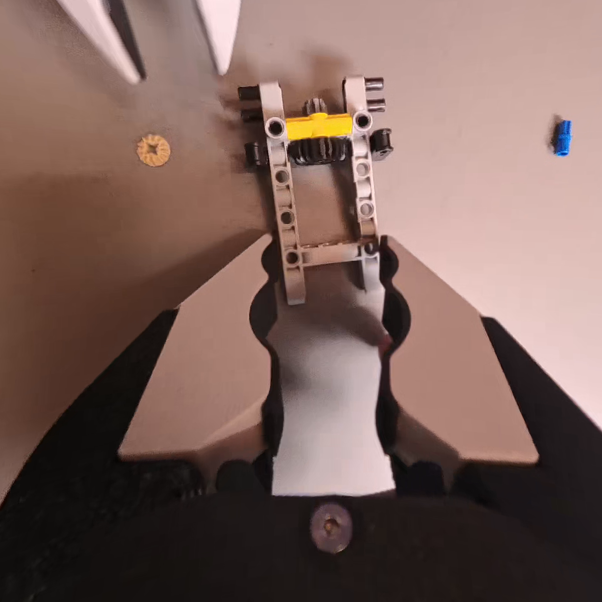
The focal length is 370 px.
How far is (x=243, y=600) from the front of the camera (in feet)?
0.155

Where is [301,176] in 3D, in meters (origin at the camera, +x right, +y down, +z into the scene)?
(0.002, -0.055, 0.154)

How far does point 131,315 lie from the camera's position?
160mm

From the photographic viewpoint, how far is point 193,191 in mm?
155

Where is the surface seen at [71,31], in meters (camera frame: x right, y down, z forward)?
(-0.092, -0.111, 0.149)

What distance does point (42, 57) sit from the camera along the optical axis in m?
0.150

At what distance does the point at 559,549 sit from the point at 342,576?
31mm

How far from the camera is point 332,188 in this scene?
15.4 centimetres

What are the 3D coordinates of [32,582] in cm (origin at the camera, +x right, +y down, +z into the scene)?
(-3.4, 3.6, 5.4)

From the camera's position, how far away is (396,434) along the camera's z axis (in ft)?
0.245

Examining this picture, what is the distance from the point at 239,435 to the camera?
0.070m

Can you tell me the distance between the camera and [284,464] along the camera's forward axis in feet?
0.540

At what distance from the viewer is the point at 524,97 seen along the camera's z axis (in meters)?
0.150
